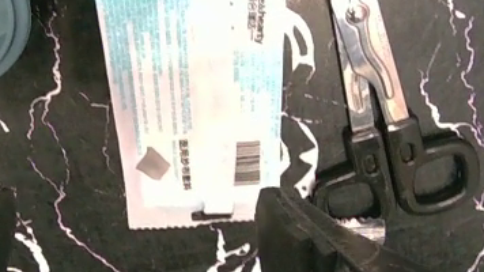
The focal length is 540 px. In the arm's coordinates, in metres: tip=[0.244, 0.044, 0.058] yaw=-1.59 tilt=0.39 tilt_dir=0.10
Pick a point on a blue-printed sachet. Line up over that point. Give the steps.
Blue-printed sachet: pixel (193, 90)
Where the gripper would land: (143, 125)
Gap right in the picture ≈ 0.018 m
Gap up in the picture ≈ 0.012 m
Picture right, in the arm's axes = (cos(yaw), sin(yaw)) = (cos(-1.59), sin(-1.59)) = (-0.019, -1.000)
Picture up, in the arm's axes = (-sin(yaw), cos(yaw)) = (1.000, -0.019)
Move = gap right × picture right + gap up × picture up = 0.018 × (-0.019, -1.000) + 0.012 × (1.000, -0.019) = (0.012, -0.018) m
New position = tip + move = (0.244, 0.044) + (0.012, -0.018) = (0.256, 0.026) m
Length of the move = √(0.012² + (-0.018)²) = 0.022 m
Lined up already (within 0.02 m)? 0.022 ≥ 0.02, so no
